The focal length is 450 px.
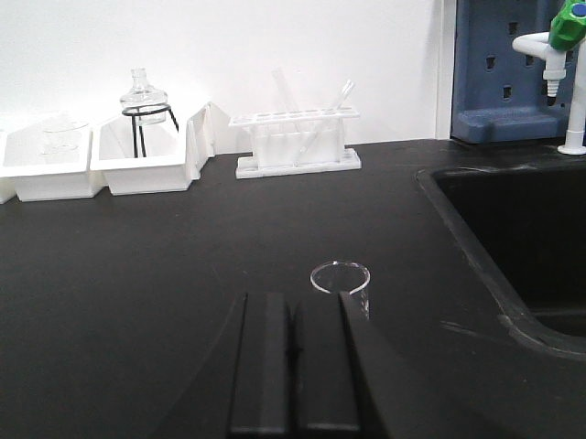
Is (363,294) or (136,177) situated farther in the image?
(136,177)

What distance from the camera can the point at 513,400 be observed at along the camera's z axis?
291 mm

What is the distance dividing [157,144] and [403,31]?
0.49 meters

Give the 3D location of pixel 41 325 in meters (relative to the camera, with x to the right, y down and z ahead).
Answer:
(-0.235, 0.113, 0.429)

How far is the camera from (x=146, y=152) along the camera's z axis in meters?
0.77

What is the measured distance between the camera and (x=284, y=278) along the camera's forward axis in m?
0.46

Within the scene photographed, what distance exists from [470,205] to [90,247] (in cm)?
56.3

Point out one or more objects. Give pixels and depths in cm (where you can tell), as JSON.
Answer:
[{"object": "sink", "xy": [513, 237], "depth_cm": 74.7}, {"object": "test tube rack", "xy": [295, 137], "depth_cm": 78.1}, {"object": "beaker", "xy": [340, 279]}, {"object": "tap", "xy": [560, 56], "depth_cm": 55.1}]

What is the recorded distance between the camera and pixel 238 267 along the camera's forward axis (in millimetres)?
488

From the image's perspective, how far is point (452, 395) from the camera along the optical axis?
0.30m

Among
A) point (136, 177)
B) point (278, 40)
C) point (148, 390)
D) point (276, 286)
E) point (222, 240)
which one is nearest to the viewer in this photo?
point (148, 390)

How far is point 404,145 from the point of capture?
2.787 ft

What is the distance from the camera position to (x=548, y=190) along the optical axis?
2.341 feet

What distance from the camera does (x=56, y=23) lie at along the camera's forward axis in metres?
0.84

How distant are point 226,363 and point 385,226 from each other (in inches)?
18.39

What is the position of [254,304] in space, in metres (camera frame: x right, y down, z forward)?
(-0.009, 0.024, 0.108)

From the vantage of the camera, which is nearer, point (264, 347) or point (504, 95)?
point (264, 347)

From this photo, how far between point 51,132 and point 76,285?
1.407 feet
